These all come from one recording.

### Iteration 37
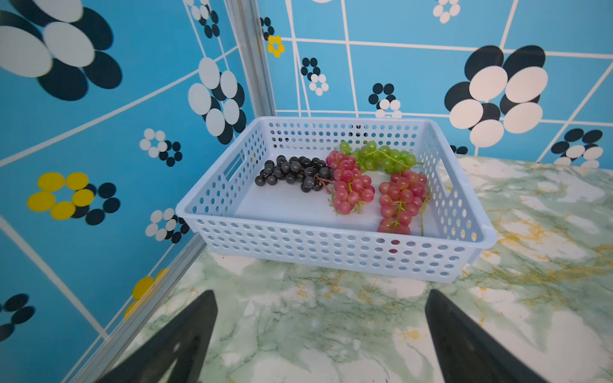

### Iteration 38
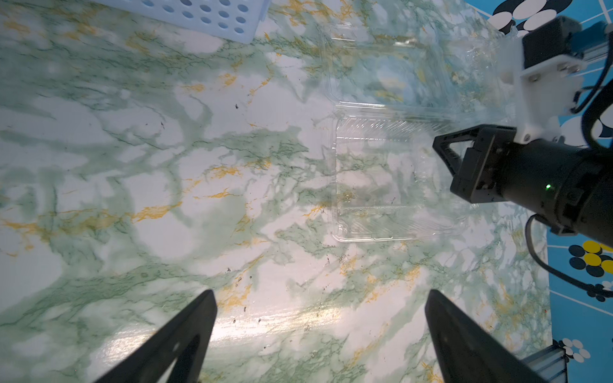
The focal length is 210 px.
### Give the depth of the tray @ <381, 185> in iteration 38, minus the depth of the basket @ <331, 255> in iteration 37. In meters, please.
0.070

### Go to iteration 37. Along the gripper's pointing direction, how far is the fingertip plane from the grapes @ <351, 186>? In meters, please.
0.234

